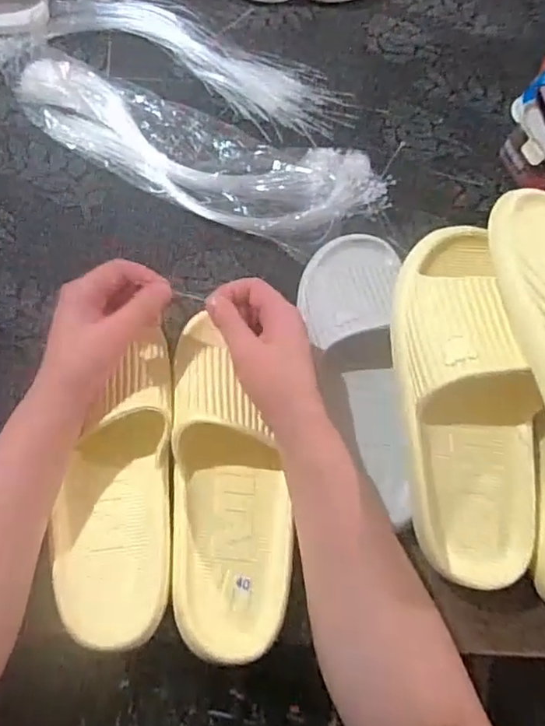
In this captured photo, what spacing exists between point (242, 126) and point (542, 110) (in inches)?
12.53

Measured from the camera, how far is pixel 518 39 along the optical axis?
0.784 m

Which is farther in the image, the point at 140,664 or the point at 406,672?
the point at 140,664

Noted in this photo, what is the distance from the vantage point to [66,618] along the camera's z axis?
0.428 metres

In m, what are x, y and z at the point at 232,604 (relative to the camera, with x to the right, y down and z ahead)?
(-0.034, 0.167, 0.460)

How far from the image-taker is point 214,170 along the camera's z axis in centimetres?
61.4

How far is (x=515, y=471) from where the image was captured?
0.488 metres

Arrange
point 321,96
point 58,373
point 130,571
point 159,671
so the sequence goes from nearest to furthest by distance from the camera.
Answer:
point 58,373, point 130,571, point 159,671, point 321,96

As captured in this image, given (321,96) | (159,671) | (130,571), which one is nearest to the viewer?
(130,571)

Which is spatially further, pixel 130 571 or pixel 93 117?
pixel 93 117

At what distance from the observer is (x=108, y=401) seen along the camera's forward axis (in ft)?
1.481

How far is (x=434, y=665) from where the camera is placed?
436mm

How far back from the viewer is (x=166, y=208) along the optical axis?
1.907 ft

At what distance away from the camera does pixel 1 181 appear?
0.564 metres

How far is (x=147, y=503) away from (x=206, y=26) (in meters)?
0.590

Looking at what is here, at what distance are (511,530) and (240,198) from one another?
1.212ft

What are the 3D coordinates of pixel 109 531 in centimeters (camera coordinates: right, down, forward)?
(-12.5, 12.1, 45.4)

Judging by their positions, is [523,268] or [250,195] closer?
[523,268]

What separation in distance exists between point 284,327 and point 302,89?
38.4 centimetres

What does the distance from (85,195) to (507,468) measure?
0.453m

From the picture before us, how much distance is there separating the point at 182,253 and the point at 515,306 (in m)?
0.300

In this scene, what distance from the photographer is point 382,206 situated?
60.3cm

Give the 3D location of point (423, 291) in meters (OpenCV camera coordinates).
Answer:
(0.115, -0.061, 0.474)
